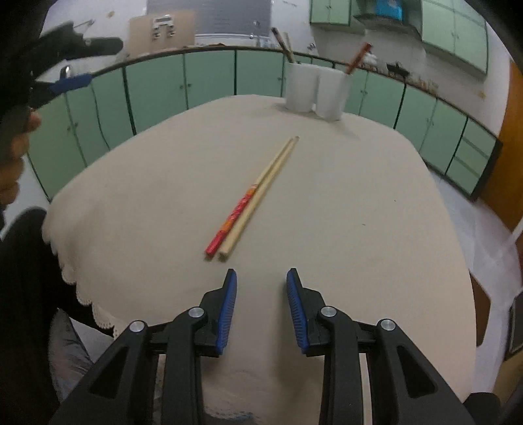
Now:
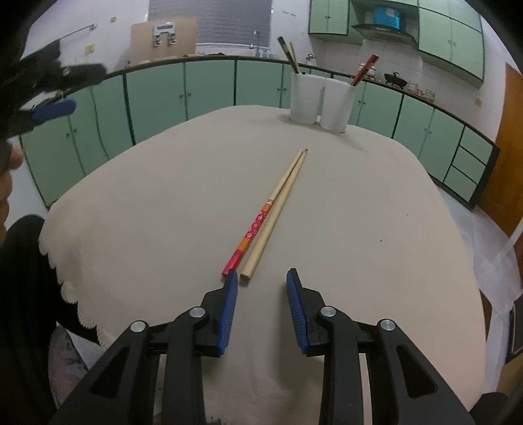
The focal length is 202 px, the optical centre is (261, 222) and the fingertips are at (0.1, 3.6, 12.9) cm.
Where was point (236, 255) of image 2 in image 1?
[219, 235]
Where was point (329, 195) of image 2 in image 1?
[316, 182]
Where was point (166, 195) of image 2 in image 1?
[160, 185]
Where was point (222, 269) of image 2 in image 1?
[206, 247]
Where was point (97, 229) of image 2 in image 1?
[97, 216]
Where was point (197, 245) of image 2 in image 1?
[186, 229]
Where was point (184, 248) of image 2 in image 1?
[175, 233]
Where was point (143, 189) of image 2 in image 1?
[139, 179]
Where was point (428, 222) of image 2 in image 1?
[420, 212]
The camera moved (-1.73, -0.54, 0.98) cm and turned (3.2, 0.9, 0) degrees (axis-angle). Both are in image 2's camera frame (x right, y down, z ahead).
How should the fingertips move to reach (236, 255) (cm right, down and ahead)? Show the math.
Same point in image 1: (219, 235)
Lens distortion: small
Without the rotation = (219, 235) rotated by (-3.2, -0.9, 0) degrees = (215, 246)
Disparity in x = 215 - 236 = -21 px
Pixels from centre = 215 - 261 = -46 px
Depth = (focal length * move right - pixels from centre * move ahead) / disparity = (202 * (-1.73) - (-46) * 0.98) / (-21) = (-349.46 - (-45.08)) / (-21) = -304.38 / (-21) = 14.5 cm
Right of the camera = (x - centre x) * depth / focal length = (236 - 261) * 14.5 / 202 = -1.8 cm
Down from the camera = (y - centre y) * depth / focal length = (255 - 222) * 14.5 / 202 = 2.4 cm
Offset = (right, down, depth) - fingertips = (-1.8, 2.4, 14.5) - (0.1, 3.6, 12.9) = (-1.9, -1.2, 1.6) cm
Would closing now pinch that exact spot? no
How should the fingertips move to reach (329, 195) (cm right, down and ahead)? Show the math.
Same point in image 1: (316, 182)
Lens distortion: too large to triangulate
Estimated depth: about 21.6 cm
Right of the camera: about 7.7 cm
Down from the camera: about -3.0 cm
Offset = (right, down, depth) - fingertips = (7.7, -3.0, 21.6) - (0.1, 3.6, 12.9) = (7.6, -6.6, 8.7) cm
Would closing now pinch that exact spot? no
